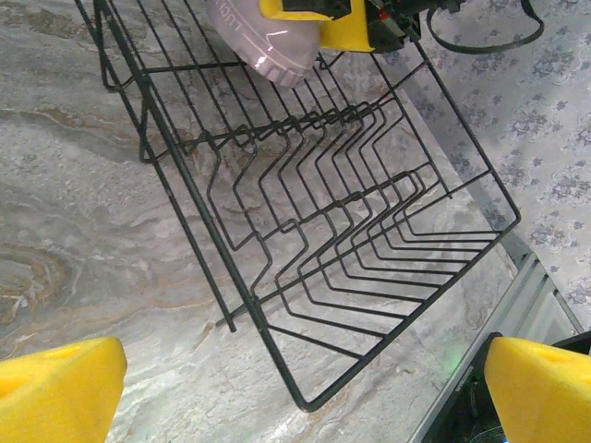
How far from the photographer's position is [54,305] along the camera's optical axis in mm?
241

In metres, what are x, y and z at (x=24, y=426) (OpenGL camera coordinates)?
(-0.048, -0.036, -0.062)

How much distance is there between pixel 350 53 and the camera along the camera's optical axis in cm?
53.6

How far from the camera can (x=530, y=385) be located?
76mm

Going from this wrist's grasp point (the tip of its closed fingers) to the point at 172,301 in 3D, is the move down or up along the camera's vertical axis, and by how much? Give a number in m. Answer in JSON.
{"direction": "down", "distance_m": 0.027}

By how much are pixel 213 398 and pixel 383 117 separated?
40.1cm

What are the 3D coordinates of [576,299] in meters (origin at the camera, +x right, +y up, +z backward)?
(0.462, -0.129, -0.598)

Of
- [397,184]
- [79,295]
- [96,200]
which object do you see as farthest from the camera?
[397,184]

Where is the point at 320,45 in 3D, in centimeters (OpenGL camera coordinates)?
(2.0, 17.1, -34.9)

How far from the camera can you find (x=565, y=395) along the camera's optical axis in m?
0.067

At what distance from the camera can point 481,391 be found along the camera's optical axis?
393 mm

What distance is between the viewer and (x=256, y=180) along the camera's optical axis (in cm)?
36.4

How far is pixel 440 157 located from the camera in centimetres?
56.6

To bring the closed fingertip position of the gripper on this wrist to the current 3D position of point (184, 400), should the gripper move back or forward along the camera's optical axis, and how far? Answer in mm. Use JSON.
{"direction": "forward", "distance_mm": 168}

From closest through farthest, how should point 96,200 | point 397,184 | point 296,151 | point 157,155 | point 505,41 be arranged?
point 96,200 → point 157,155 → point 296,151 → point 397,184 → point 505,41

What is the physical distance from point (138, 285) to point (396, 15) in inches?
11.26

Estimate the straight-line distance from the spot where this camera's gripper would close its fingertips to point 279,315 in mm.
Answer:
237

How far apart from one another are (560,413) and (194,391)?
0.252m

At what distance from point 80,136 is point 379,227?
1.038 feet

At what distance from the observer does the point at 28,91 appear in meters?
0.281

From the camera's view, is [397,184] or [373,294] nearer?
[373,294]

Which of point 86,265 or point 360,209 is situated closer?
point 86,265

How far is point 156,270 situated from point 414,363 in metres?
0.280

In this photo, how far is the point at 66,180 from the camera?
0.892 feet

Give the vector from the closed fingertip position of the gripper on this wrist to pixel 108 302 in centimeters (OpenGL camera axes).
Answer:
(-13.9, -2.3, -16.5)

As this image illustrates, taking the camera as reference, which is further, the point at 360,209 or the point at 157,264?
the point at 360,209

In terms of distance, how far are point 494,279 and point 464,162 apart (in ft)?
0.725
